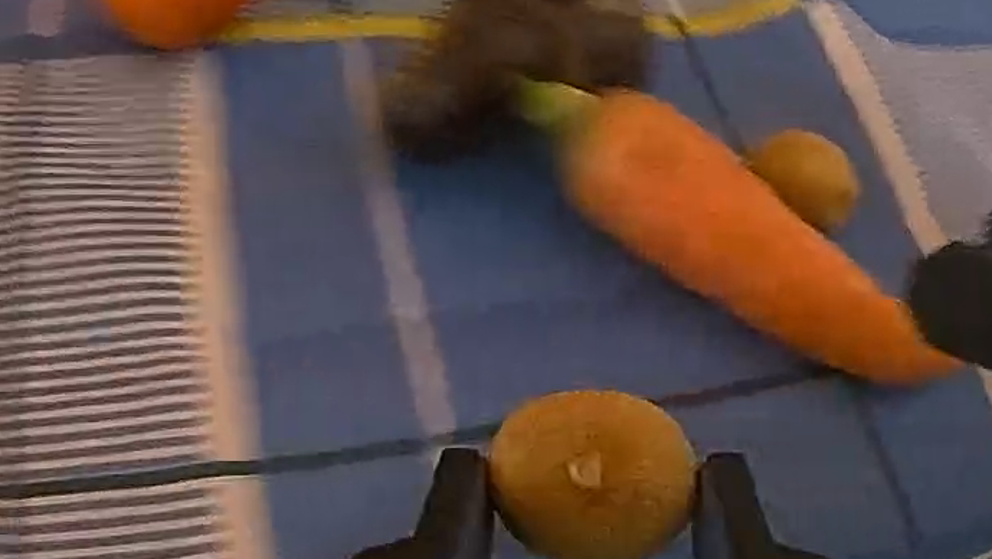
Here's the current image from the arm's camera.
Moving straight from the camera at a steady speed, which of the carrot or the small yellowish round fruit located at x=591, y=471 would be reached sooner?
Answer: The small yellowish round fruit.
Reading the photo as a north-up map, which of the carrot or the small yellowish round fruit located at x=591, y=471 would you reach first when walking in from its southern edge?
Answer: The small yellowish round fruit.
Of the two upright gridlines in a rule-of-thirds overlay, which one, right or left, is more distant from the carrot?
Answer: Left.
Does the carrot miss out on being the less distant of it and the small yellowish round fruit located at x=591, y=471 from the lens?
Answer: Yes.
Would the horizontal pixel coordinate of the centre be smaller than that of the carrot?
Answer: Yes.
